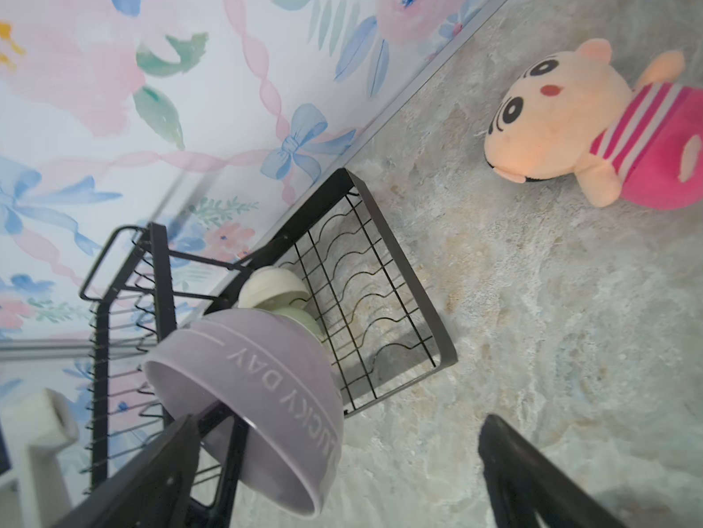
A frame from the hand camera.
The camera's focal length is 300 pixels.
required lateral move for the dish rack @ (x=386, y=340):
Right
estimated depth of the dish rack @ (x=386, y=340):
42.5 cm
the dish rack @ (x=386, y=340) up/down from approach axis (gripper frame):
Down: 19.4 cm
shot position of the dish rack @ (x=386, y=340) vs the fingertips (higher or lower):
Higher
